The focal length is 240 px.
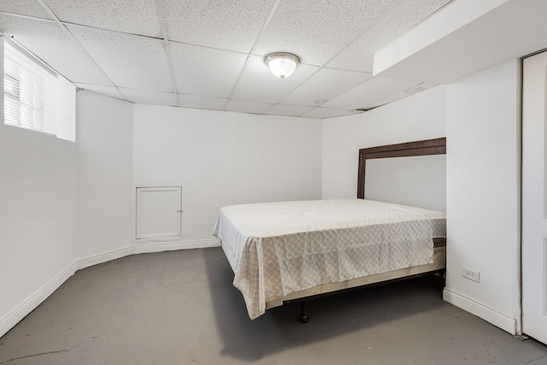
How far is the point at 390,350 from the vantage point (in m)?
1.67

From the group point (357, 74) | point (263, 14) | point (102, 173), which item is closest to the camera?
point (263, 14)

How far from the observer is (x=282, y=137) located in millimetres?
4457

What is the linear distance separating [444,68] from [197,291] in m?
3.14

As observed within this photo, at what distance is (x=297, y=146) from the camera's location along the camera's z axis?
4566mm

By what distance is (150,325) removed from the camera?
1939mm

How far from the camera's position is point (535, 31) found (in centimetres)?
147

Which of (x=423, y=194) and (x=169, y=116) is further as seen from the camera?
(x=169, y=116)

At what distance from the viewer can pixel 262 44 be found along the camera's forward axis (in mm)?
1958

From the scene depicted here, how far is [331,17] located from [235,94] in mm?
1863

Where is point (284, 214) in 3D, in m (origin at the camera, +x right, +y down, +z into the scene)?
(0.12, 0.34, 2.55)

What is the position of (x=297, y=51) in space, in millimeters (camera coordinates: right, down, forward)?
(206, -1145, 2078)

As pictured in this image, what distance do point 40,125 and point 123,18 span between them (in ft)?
5.64

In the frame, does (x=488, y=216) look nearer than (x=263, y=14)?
No

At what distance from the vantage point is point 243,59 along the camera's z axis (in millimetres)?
2236

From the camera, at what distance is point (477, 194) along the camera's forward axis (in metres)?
2.08

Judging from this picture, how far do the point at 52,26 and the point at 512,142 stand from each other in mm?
3548

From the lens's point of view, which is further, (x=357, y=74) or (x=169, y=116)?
(x=169, y=116)

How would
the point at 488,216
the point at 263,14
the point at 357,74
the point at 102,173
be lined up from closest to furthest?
the point at 263,14 → the point at 488,216 → the point at 357,74 → the point at 102,173

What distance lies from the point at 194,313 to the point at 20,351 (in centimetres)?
114

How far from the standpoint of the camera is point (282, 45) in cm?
198

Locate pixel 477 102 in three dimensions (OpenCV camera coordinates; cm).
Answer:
(178, -70, 208)

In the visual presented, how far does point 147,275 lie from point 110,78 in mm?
2328
